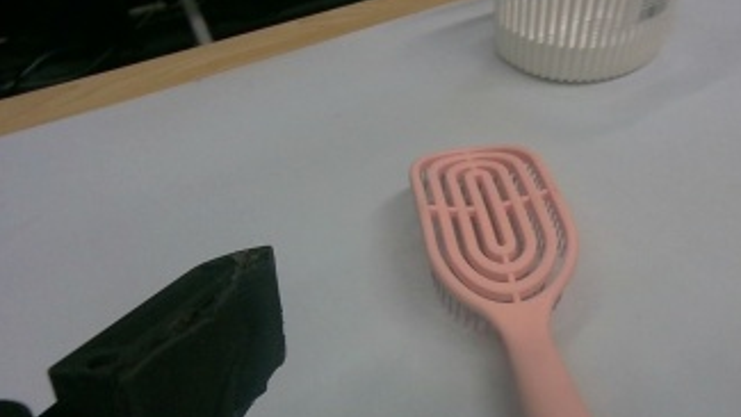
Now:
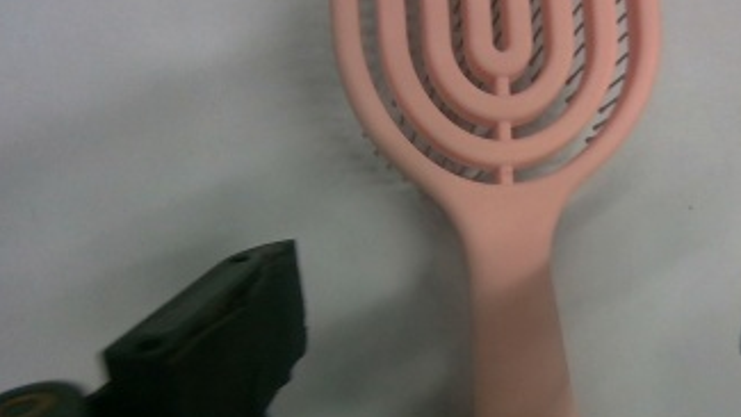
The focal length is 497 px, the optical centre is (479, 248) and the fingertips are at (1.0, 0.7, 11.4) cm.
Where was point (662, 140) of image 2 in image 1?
[608, 287]
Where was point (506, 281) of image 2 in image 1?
[528, 347]
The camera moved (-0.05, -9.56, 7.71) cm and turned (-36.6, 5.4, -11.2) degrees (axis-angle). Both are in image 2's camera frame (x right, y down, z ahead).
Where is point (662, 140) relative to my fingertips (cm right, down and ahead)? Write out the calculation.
Same point in image 1: (608, 287)
Lens distortion: small
Corrected for the turn = (608, 287) rotated by (36.6, -5.4, 11.2) degrees = (597, -33)
Parallax in y = -33 - 140 = -173 px
Pixels from centre = -33 - 248 = -281 px
Depth = (focal length × move down - pixels from centre × move ahead) / parallax = (497 × (-9.56) - (-281) × 7.71) / (-173) = (-4751.32 - (-2166.51)) / (-173) = -2584.81 / (-173) = 14.9 cm
Right of the camera = (x - centre x) × depth / focal length = (662 - 479) × 14.9 / 497 = 5.5 cm
Down from the camera = (y - centre y) × depth / focal length = (140 - 248) × 14.9 / 497 = -3.2 cm
Offset = (right, down, depth) - fingertips = (5.5, -3.2, 14.9) - (1.0, 0.7, 11.4) = (4.5, -3.9, 3.5) cm
Between the fingers? no
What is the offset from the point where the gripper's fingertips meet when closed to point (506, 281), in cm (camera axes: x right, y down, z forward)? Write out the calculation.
Same point in image 1: (528, 347)
Lens distortion: small
Corrected for the turn = (528, 347) rotated by (36.6, -5.4, 11.2) degrees = (494, 19)
Parallax in y = 19 - 281 = -262 px
Pixels from centre = 19 - 248 = -229 px
Depth = (focal length × move down - pixels from centre × move ahead) / parallax = (497 × (-9.56) - (-229) × 7.71) / (-262) = (-4751.32 - (-1765.59)) / (-262) = -2985.73 / (-262) = 11.4 cm
Right of the camera = (x - centre x) × depth / focal length = (506 - 479) × 11.4 / 497 = 0.6 cm
Down from the camera = (y - centre y) × depth / focal length = (281 - 248) × 11.4 / 497 = 0.8 cm
Offset = (right, down, depth) - fingertips = (0.6, 0.8, 11.4) - (1.0, 0.7, 11.4) = (-0.4, 0.1, 0.0) cm
Between the fingers? yes
